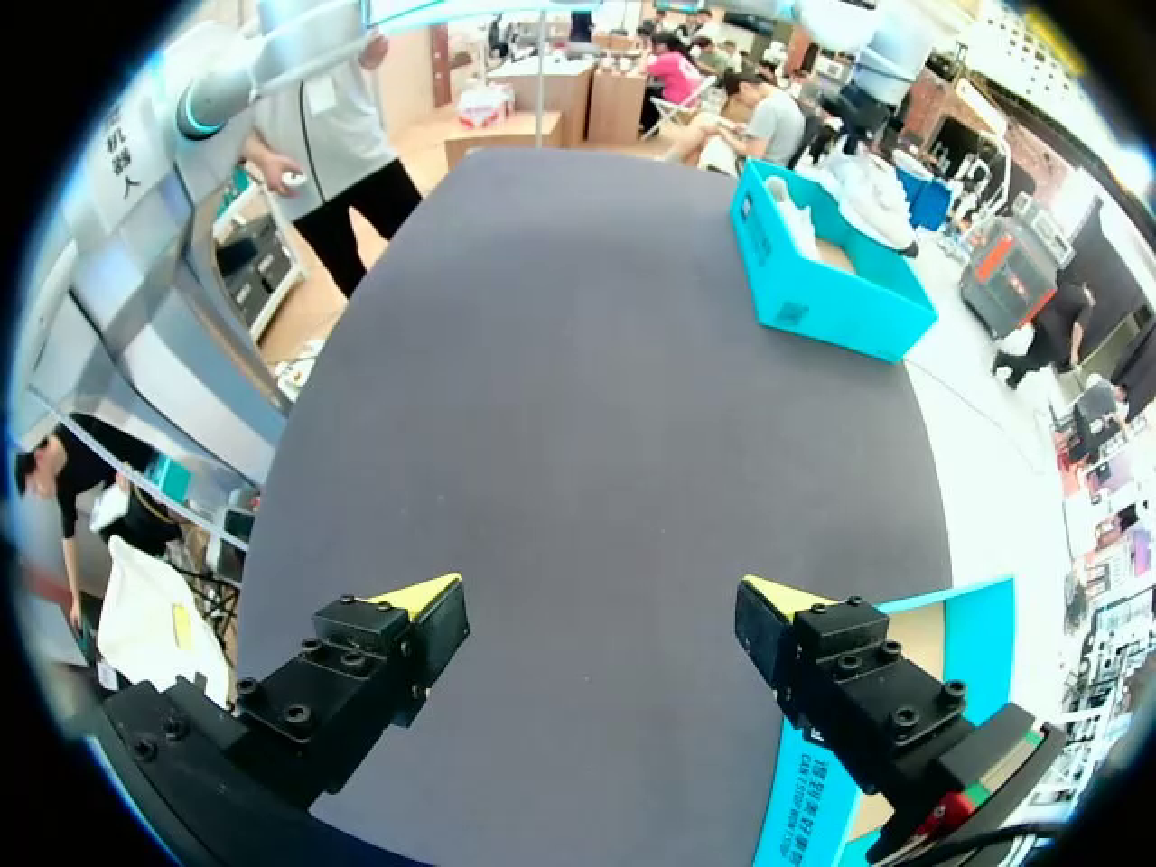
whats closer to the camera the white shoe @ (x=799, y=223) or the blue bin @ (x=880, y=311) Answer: the blue bin
